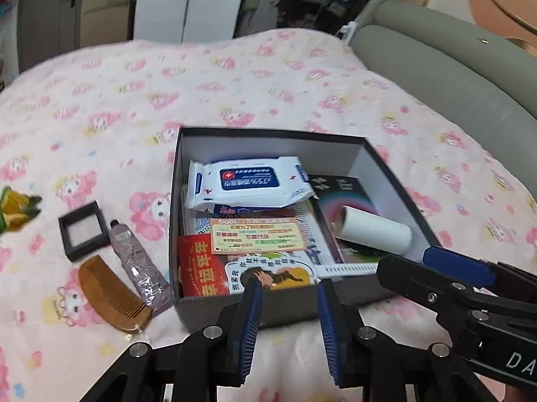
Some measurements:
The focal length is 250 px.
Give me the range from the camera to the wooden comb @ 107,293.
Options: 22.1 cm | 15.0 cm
22.1 cm
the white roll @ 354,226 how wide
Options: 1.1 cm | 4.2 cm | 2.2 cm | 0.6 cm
4.2 cm
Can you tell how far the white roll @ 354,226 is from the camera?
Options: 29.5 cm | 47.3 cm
29.5 cm
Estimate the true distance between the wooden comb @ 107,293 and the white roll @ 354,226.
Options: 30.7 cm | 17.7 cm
30.7 cm
